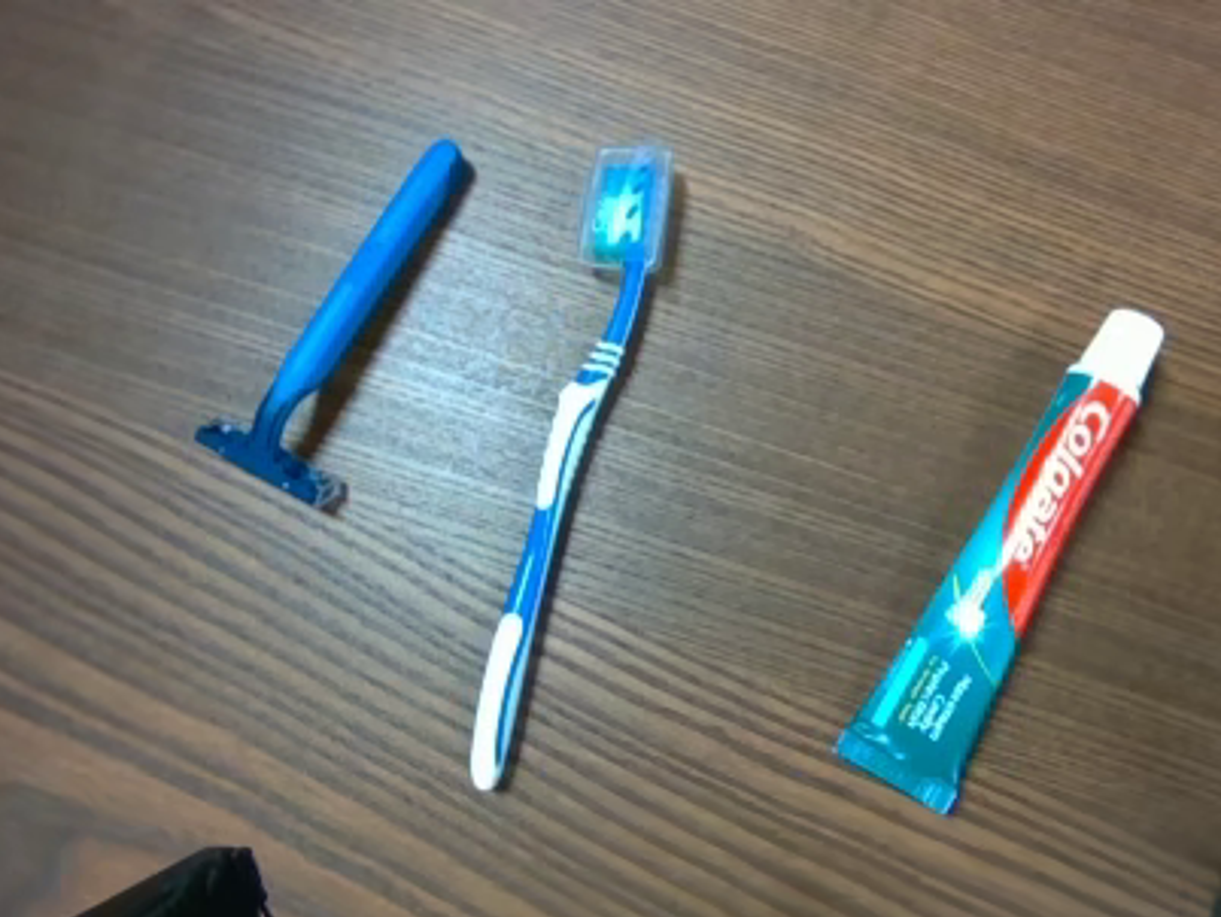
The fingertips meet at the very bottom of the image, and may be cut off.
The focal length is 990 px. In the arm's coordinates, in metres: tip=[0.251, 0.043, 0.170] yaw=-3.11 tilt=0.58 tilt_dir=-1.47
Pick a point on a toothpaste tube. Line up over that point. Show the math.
Toothpaste tube: pixel (912, 730)
Spot straight below the gripper: (766, 749)
Error right in the picture ≈ 0.039 m
Error up in the picture ≈ 0.006 m
Picture right, in the arm's axes = (cos(yaw), sin(yaw)) = (cos(-3.11), sin(-3.11)) = (-1.000, -0.032)
Picture up, in the arm's axes = (-sin(yaw), cos(yaw)) = (0.032, -1.000)
Move = error right × picture right + error up × picture up = 0.039 × (-1.000, -0.032) + 0.006 × (0.032, -1.000) = (-0.039, -0.007) m
Goal = tip + move = (0.251, 0.043) + (-0.039, -0.007) = (0.212, 0.036) m
Length of the move = √((-0.039)² + (-0.007)²) = 0.040 m
Lined up already (within 0.02 m)? 0.040 ≥ 0.02, so no
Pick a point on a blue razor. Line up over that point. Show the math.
Blue razor: pixel (250, 450)
Spot straight below the gripper: (766, 749)
Error right in the picture ≈ -0.146 m
Error up in the picture ≈ 0.083 m
Picture right, in the arm's axes = (cos(yaw), sin(yaw)) = (cos(-3.11), sin(-3.11)) = (-1.000, -0.032)
Picture up, in the arm's axes = (-sin(yaw), cos(yaw)) = (0.032, -1.000)
Move = error right × picture right + error up × picture up = -0.146 × (-1.000, -0.032) + 0.083 × (0.032, -1.000) = (0.149, -0.078) m
Goal = tip + move = (0.251, 0.043) + (0.149, -0.078) = (0.400, -0.035) m
Length of the move = √(0.149² + (-0.078)²) = 0.168 m
Lined up already (within 0.02 m)? 0.168 ≥ 0.02, so no
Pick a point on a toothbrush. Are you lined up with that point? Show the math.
Toothbrush: pixel (624, 229)
Spot straight below the gripper: (766, 749)
Error right in the picture ≈ -0.041 m
Error up in the picture ≈ 0.145 m
Picture right, in the arm's axes = (cos(yaw), sin(yaw)) = (cos(-3.11), sin(-3.11)) = (-1.000, -0.032)
Picture up, in the arm's axes = (-sin(yaw), cos(yaw)) = (0.032, -1.000)
Move = error right × picture right + error up × picture up = -0.041 × (-1.000, -0.032) + 0.145 × (0.032, -1.000) = (0.046, -0.144) m
Goal = tip + move = (0.251, 0.043) + (0.046, -0.144) = (0.297, -0.101) m
Length of the move = √(0.046² + (-0.144)²) = 0.151 m
Lined up (within 0.02 m)? 0.151 ≥ 0.02, so no
